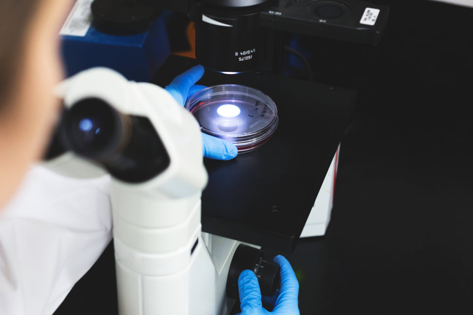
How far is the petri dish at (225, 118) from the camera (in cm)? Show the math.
Edge pixels: (185, 107), (277, 107)
Actual size ≈ 9.0 cm
Size in pixels = 277 - 185 = 92 px
Focal length ≈ 1160 px
Depth = focal length * actual size / size in pixels = 1160 * 9.0 / 92 = 113.5 cm
